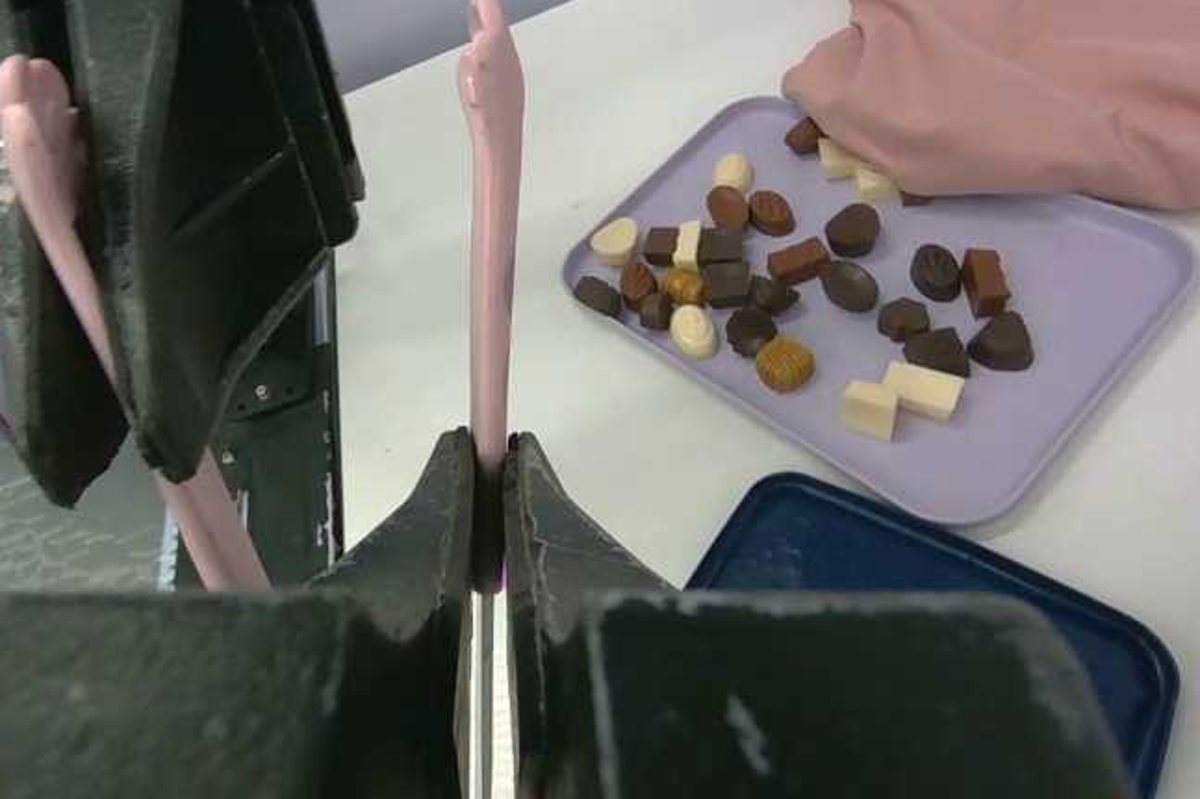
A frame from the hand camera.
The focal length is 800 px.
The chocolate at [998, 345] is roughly 0.029 m across.
